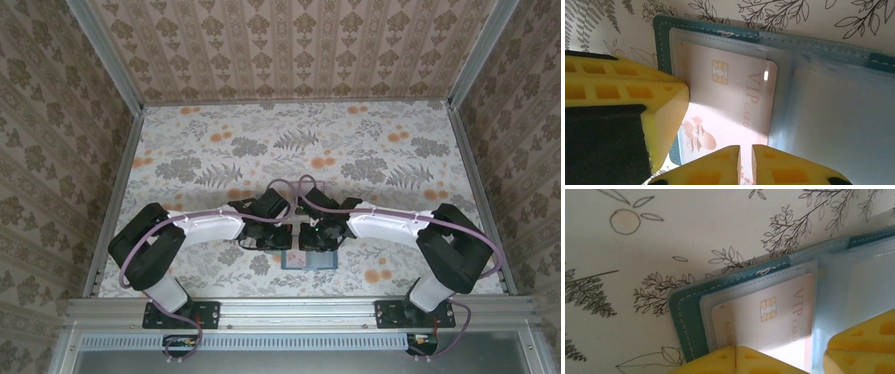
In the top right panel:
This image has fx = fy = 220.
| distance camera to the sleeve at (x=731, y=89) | 0.103 meters. |
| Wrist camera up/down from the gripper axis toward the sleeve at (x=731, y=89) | Up. |
